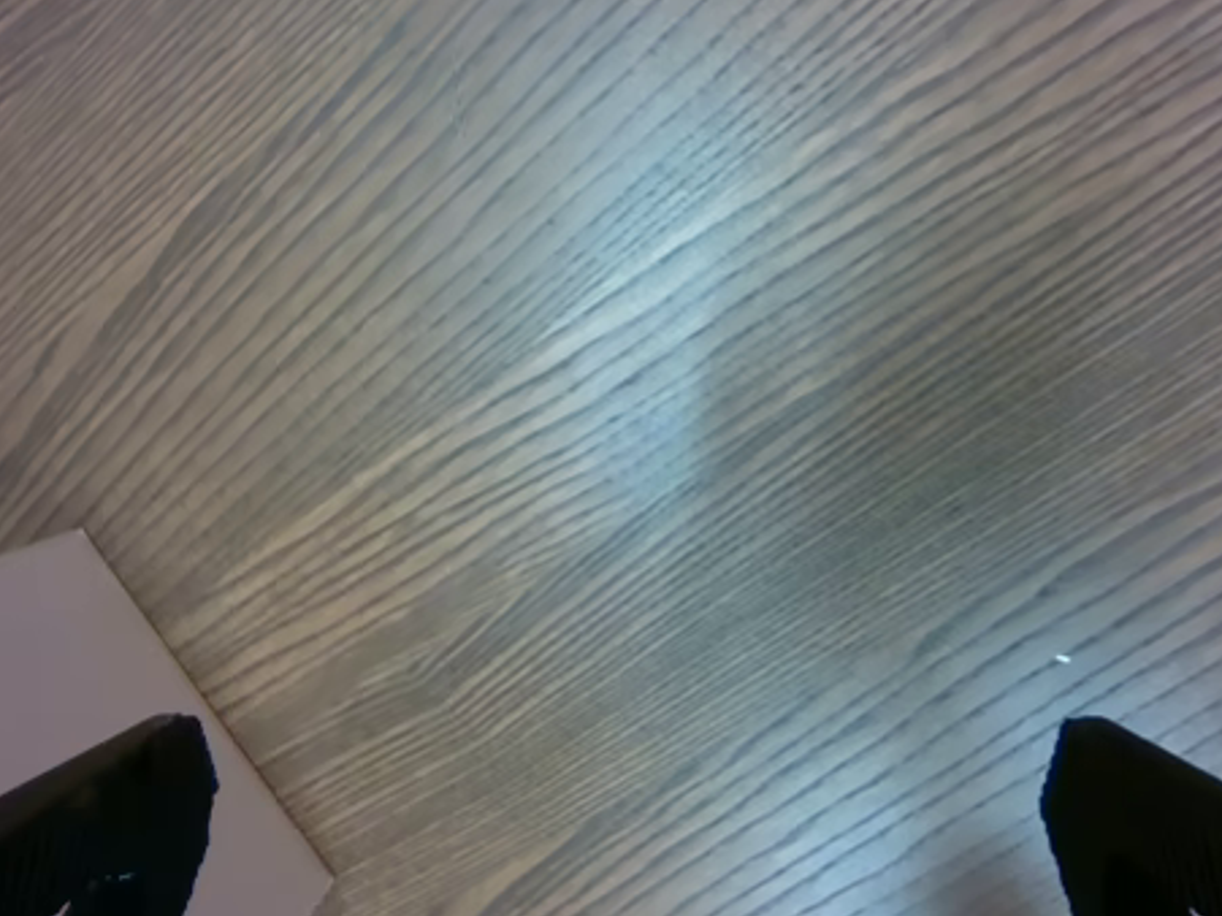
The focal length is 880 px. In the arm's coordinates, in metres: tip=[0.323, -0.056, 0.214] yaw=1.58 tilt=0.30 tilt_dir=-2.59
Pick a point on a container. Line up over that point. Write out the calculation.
Container: at (1, 659)
Going straight down, the gripper lands at: (718, 435)
Error right in the image: about -0.246 m
Error up in the image: about -0.077 m
Image right, in the arm's axes = (cos(yaw), sin(yaw)) = (cos(1.58), sin(1.58)) = (-0.009, 1.000)
Image up, in the arm's axes = (-sin(yaw), cos(yaw)) = (-1.000, -0.009)
Move = error right * image right + error up * image up = -0.246 * (-0.009, 1.000) + (-0.077) * (-1.000, -0.009) = (0.079, -0.245) m
New position = tip + move = (0.323, -0.056) + (0.079, -0.245) = (0.402, -0.301) m
Distance to move = sqrt(0.079^2 + (-0.245)^2) = 0.257 m
Lined up to begin with (within 0.02 m)? 0.257 >= 0.02, so no
